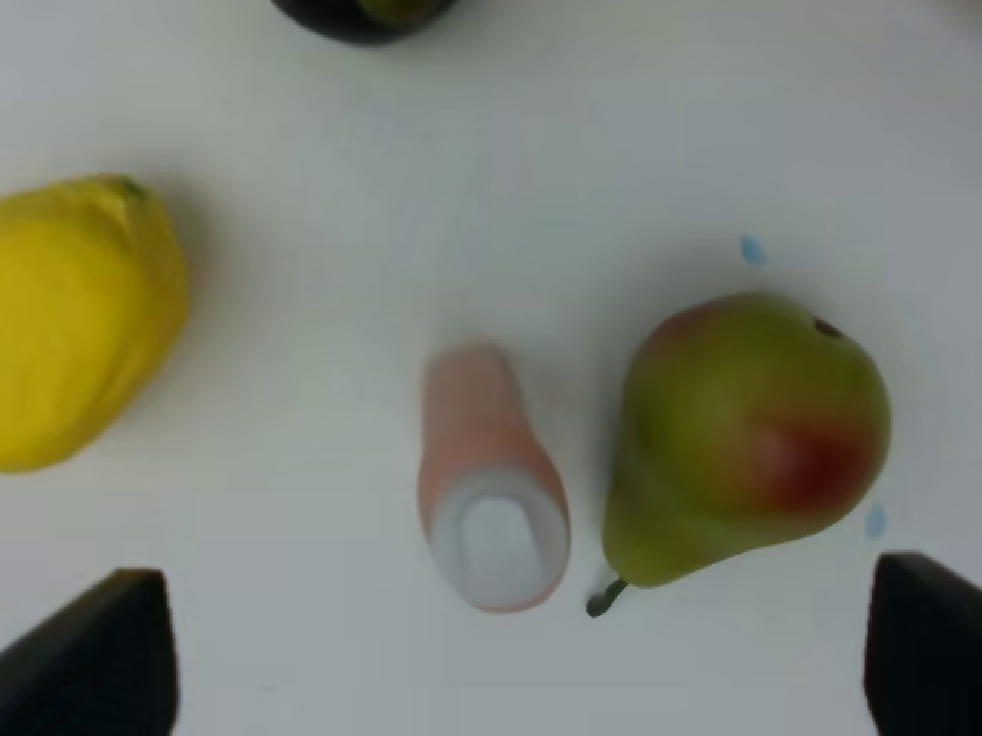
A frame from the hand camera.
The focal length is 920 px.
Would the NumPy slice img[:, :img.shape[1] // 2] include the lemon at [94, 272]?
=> yes
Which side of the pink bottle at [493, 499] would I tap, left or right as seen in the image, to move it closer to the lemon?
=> right
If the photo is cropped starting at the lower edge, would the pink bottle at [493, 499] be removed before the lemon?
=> yes
